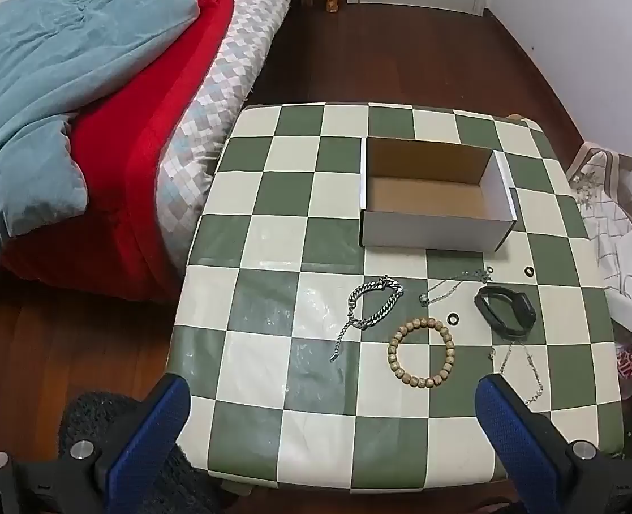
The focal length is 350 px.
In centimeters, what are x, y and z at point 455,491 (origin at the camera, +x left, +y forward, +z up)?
(-31.2, 60.9, -52.8)

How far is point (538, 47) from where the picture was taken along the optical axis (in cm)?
123.7

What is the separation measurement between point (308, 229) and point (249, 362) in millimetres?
180

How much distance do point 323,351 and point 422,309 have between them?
0.399ft

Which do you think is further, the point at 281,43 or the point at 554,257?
the point at 281,43

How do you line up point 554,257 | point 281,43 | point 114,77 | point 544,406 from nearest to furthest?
point 544,406 → point 554,257 → point 114,77 → point 281,43

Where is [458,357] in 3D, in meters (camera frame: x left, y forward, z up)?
(-0.154, 0.345, -0.109)

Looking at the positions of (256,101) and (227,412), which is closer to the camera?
(227,412)

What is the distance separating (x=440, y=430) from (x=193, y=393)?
0.27m

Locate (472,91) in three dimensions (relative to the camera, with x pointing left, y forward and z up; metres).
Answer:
(-0.681, 1.298, 0.742)

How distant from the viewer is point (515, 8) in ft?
4.47

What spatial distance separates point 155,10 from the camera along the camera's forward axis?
631 mm

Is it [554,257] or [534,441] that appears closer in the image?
[534,441]

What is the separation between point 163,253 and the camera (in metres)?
0.54

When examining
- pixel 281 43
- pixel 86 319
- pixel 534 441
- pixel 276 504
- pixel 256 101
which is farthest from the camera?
pixel 281 43

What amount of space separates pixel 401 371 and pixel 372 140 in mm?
280

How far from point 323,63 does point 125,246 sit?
131.3 cm

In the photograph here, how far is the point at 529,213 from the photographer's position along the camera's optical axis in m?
0.43

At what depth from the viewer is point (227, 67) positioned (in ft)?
2.18

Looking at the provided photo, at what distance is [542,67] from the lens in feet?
4.09

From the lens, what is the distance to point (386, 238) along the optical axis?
403 millimetres

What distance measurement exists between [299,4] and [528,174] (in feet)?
7.24

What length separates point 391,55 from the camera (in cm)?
146.1
